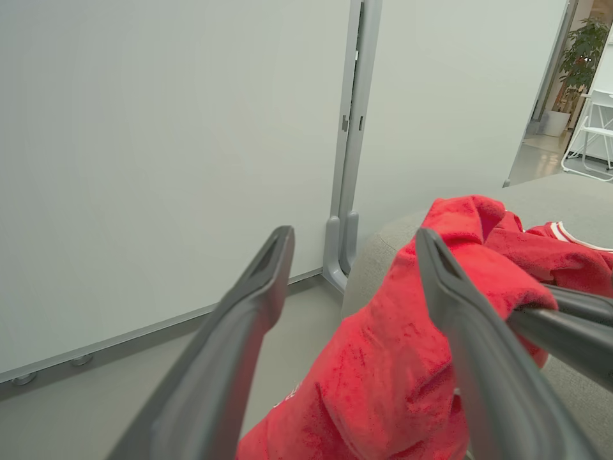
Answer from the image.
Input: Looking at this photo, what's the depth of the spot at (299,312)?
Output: 85.0 centimetres
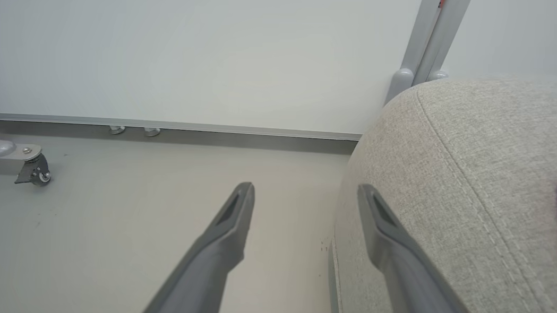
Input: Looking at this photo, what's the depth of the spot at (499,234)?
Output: 12.1 centimetres
